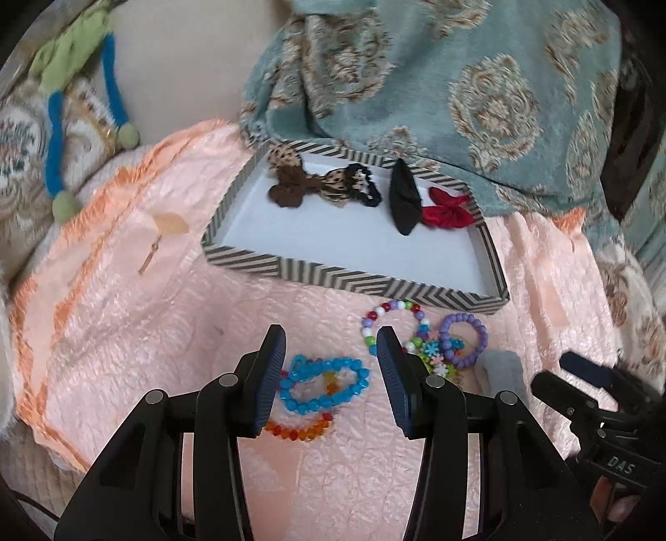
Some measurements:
pixel (420,81) to pixel (166,296) straight line (cm):
49.6
farther of pixel (371,447) and pixel (133,261):
pixel (133,261)
shallower of pixel (166,296) and pixel (420,81):
pixel (166,296)
pixel (242,317) depth (cm):
22.2
sensor-to-pixel (461,114) distance (cm):
35.3
